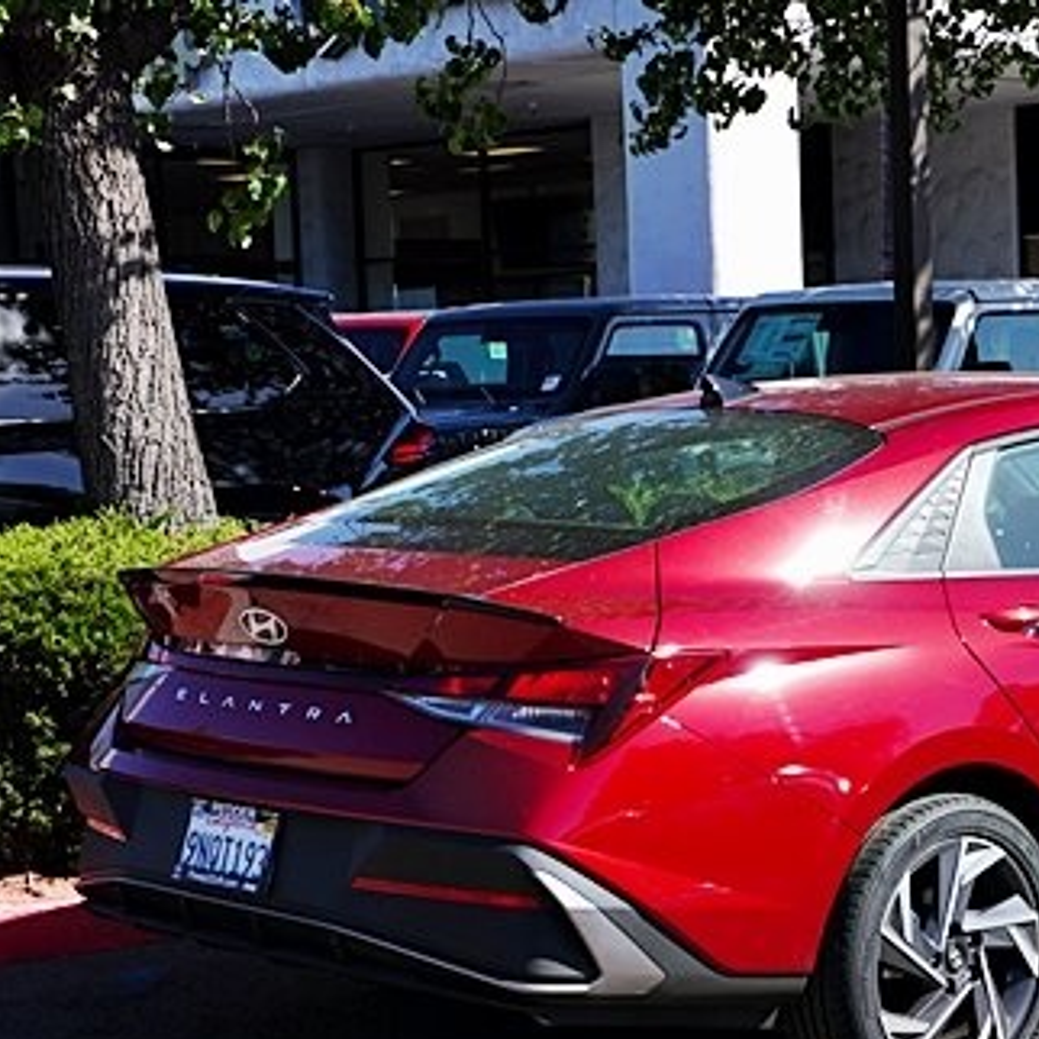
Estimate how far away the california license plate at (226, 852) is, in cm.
512.7
